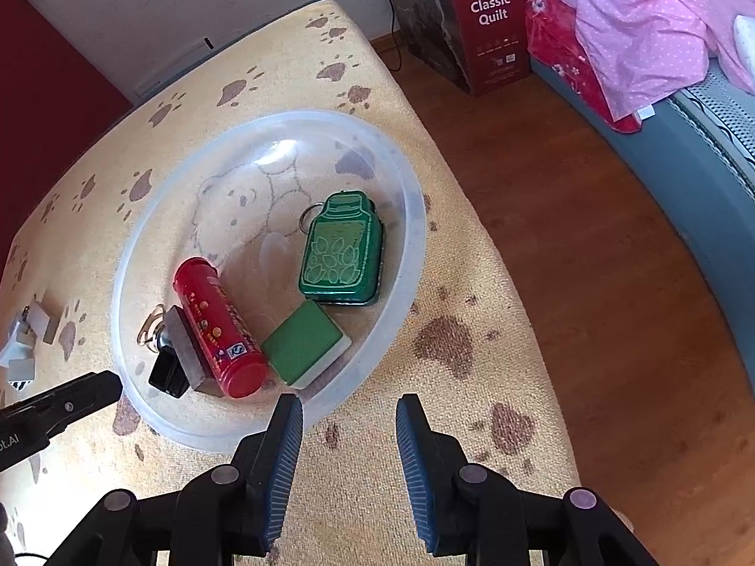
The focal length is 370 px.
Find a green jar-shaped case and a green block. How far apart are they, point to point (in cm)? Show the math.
Green jar-shaped case: at (344, 252), depth ≈ 19.4 cm
Green block: at (305, 342), depth ≈ 18.5 cm
Gap across the image ≈ 5.1 cm
Depth gap = 19.4 − 18.5 = 0.9 cm
Straight-line distance = √(gap across the image² + depth gap²) = √(5.1² + 0.9²) = 5.2 cm
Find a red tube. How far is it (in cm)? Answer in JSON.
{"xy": [217, 330], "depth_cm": 18.9}
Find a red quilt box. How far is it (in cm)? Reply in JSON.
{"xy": [476, 24], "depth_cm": 87.3}
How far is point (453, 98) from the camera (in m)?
1.153
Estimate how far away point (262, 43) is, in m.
0.371
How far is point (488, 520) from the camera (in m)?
0.062
